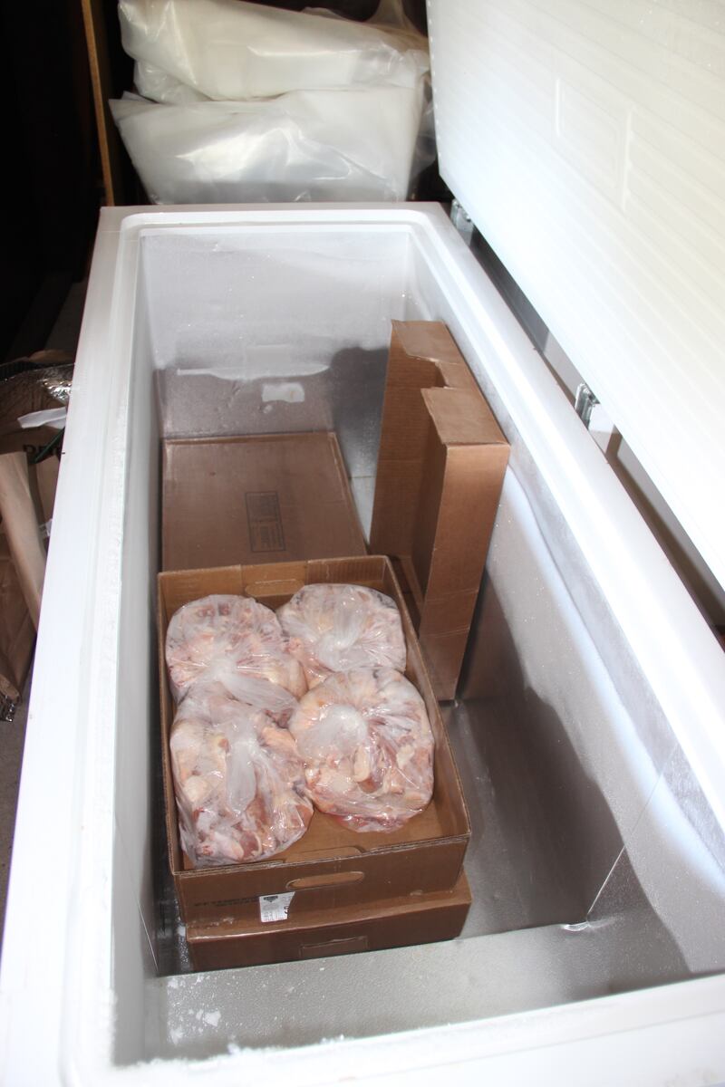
Work out how far the box handle cutout seen at 325,880 is from the camera's viewpoint. Give it in feet.
4.4
Next: overall length of the box handle cutout seen at 325,880. Give it in feet.
0.3
i need the depth for the clear plastic bag seen at 275,147
Give it in feet.
6.8
